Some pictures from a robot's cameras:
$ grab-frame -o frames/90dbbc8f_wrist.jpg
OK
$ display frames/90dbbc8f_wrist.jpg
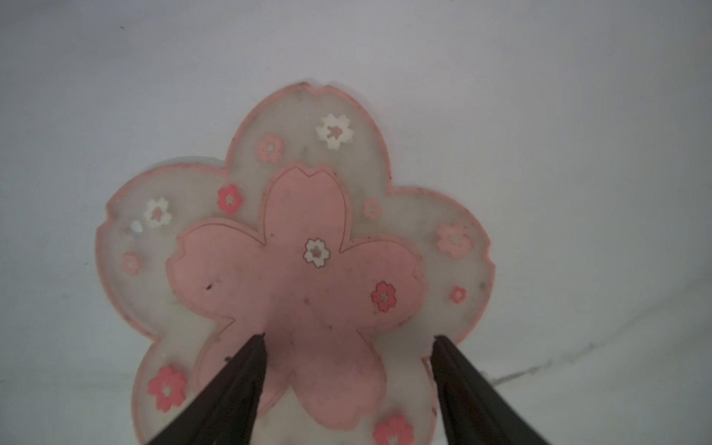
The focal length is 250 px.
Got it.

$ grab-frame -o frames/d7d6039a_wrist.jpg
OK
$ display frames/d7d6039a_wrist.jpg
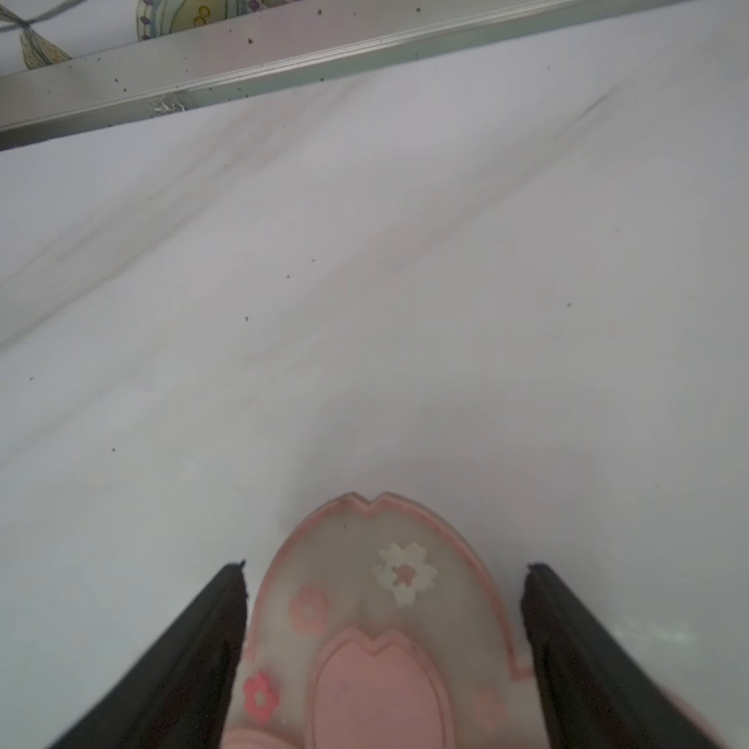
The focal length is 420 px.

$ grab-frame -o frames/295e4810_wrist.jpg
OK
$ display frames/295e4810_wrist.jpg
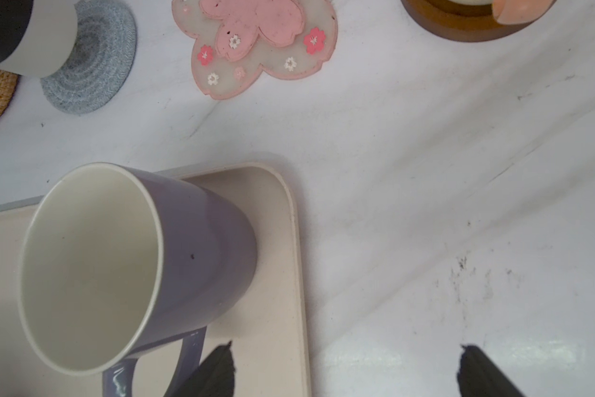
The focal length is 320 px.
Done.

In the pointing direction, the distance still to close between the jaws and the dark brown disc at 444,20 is 6.2 in.
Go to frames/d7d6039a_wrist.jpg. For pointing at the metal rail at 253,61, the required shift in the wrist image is up.
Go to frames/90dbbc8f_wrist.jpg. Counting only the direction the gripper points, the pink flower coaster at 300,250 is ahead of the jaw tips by 0.9 in.
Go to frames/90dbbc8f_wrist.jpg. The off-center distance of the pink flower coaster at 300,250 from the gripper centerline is 0.7 in to the left.
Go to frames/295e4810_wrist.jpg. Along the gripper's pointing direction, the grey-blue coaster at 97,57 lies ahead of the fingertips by 9.4 in.
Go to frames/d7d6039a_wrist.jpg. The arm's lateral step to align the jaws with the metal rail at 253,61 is 1.6 in to the left.
